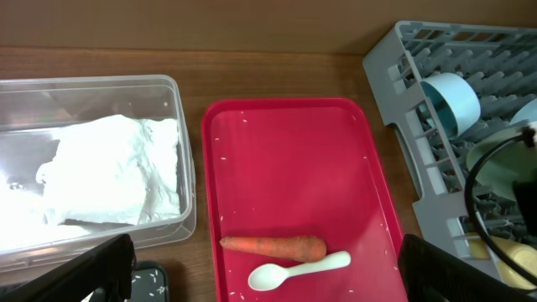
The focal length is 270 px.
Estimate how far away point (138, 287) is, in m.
0.341
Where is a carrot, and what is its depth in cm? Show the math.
Position in the image: (303, 248)
Edge pixels: (226, 249), (325, 249)
Size in pixels = 325 - 226 = 99 px
Actual size ≈ 13.7 cm
Depth = focal length · actual size / size in pixels = 270 · 13.7 / 99 = 37.4 cm
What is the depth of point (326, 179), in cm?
45.6
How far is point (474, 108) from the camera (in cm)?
42.0
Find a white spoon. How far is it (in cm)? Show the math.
Position in the image: (267, 277)
Edge pixels: (248, 283), (347, 252)
Size in pixels = √((347 - 248)² + (283 - 252)²) = 104 px
Actual size ≈ 15.2 cm
Depth = focal length · actual size / size in pixels = 270 · 15.2 / 104 = 39.5 cm
